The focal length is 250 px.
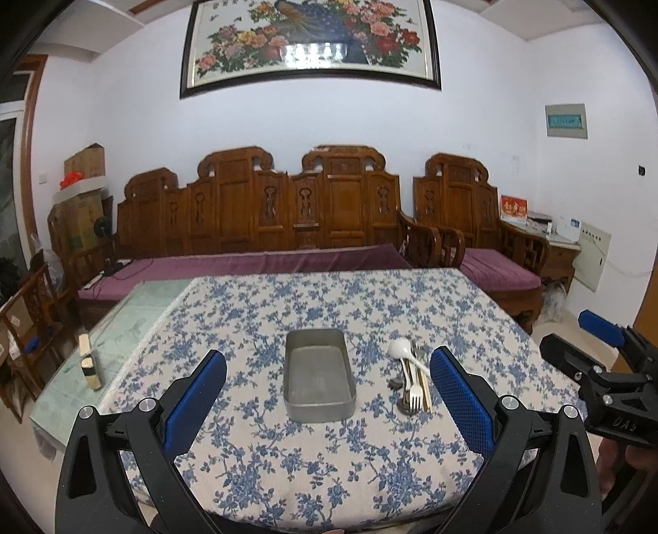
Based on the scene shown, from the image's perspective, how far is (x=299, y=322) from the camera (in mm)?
658

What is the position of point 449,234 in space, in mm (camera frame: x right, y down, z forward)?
(569, -212, 1081)

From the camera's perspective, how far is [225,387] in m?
0.445

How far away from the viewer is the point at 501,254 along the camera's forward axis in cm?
142.0

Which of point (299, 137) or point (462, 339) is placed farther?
point (299, 137)

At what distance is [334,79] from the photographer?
124.5 cm

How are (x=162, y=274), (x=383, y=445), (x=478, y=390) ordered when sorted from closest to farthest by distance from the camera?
(x=478, y=390), (x=383, y=445), (x=162, y=274)

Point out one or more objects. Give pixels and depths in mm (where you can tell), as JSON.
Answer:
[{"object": "carved wooden sofa", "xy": [263, 218], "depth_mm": 1503}, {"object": "empty grey metal tray", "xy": [320, 376], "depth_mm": 483}, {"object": "white spoon", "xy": [401, 349], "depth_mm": 512}, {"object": "armchair", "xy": [485, 230], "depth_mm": 1546}, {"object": "bare glass tabletop", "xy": [123, 329]}, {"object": "small wooden block", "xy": [89, 362]}]

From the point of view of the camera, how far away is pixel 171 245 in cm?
150.4

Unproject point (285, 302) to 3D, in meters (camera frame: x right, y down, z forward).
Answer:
(-0.129, 0.069, 0.752)

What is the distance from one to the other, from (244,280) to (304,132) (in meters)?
1.061

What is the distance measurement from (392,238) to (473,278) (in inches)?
24.22

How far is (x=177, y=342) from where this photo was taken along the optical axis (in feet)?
1.823

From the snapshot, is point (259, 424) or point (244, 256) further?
point (244, 256)

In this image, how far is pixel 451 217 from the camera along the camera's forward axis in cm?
154.6

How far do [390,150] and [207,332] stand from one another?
1472 millimetres

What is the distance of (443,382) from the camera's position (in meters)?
0.097

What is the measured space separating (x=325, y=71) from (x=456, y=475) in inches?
74.83
